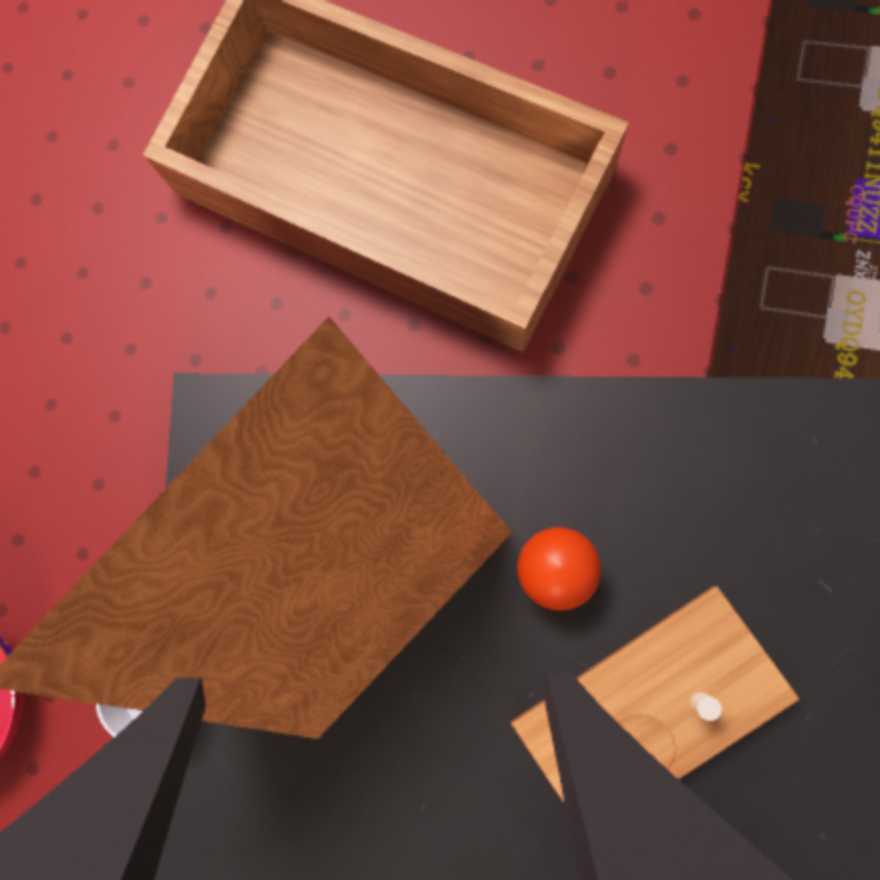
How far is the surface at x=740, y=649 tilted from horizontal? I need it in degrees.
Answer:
0°
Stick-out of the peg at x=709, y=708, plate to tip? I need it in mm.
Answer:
15 mm
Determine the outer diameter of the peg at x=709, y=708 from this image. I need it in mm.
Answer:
11 mm
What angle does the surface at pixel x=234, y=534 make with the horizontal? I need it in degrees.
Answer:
70°
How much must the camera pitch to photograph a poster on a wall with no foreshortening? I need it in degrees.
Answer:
79°
